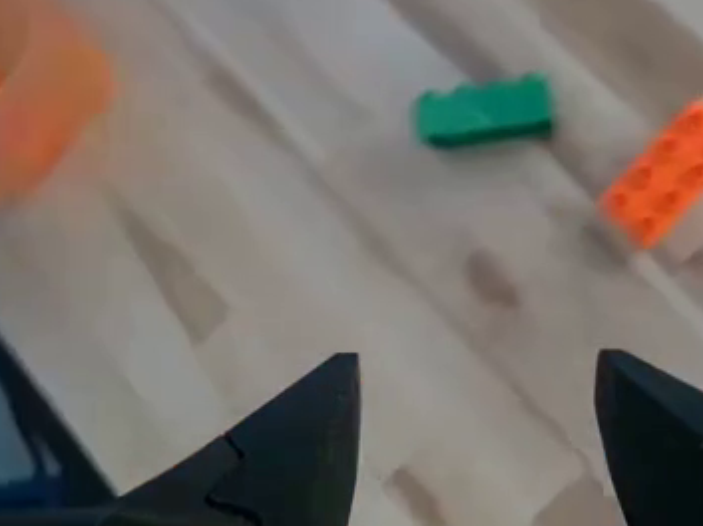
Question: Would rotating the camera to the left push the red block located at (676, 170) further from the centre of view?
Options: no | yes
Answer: yes

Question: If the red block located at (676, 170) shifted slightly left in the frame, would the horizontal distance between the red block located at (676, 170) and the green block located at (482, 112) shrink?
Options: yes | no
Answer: yes

